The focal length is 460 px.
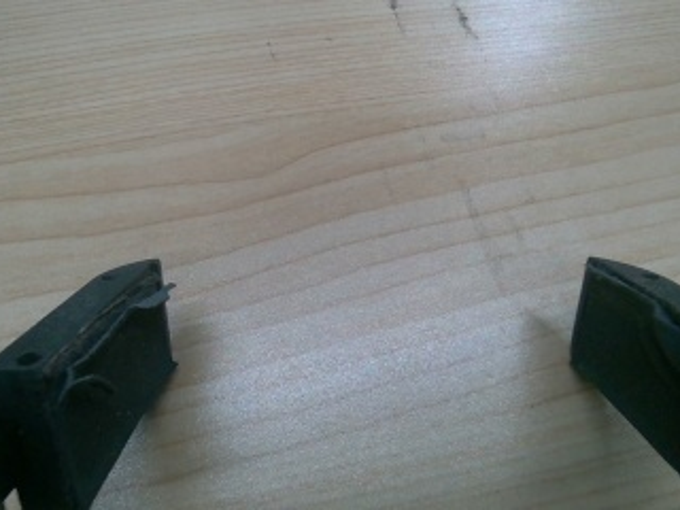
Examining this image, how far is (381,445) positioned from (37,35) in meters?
0.16

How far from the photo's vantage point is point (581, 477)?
0.299 feet

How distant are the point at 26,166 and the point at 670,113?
0.18m

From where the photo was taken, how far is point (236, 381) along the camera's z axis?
0.10 metres

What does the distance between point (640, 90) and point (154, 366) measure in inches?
6.00

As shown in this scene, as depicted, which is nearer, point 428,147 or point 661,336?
point 661,336

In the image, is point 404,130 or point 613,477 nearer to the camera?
point 613,477

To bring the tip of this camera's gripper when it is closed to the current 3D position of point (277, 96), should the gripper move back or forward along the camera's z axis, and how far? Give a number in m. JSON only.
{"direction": "forward", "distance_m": 0.022}

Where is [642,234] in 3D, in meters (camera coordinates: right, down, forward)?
(0.075, -0.005, 0.117)

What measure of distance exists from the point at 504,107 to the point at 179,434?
12.1 centimetres

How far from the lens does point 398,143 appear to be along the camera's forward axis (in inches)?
5.05

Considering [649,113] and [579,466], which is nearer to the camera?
[579,466]

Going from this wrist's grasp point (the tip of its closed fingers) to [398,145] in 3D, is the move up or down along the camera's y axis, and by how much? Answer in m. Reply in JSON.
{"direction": "up", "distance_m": 0.038}

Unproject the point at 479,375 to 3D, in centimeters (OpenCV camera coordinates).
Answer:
(3.0, 2.6, 10.0)

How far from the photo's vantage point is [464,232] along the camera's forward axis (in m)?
0.12

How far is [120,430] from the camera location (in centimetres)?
7.1

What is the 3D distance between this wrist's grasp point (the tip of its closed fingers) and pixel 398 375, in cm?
2.4

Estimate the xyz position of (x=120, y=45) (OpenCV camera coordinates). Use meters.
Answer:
(-0.071, -0.067, 0.145)

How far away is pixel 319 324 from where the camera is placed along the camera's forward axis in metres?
0.10

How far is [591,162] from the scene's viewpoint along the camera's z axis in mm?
127

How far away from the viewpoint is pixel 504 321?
10.5cm

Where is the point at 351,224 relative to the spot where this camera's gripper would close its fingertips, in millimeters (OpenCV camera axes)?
(-3, -15, 2)

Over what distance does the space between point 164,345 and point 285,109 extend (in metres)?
0.08

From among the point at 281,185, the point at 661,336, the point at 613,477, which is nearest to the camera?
the point at 661,336

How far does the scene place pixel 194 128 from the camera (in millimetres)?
129

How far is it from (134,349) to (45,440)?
20mm

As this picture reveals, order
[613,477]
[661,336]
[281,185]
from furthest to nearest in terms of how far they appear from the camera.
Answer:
[281,185] → [613,477] → [661,336]
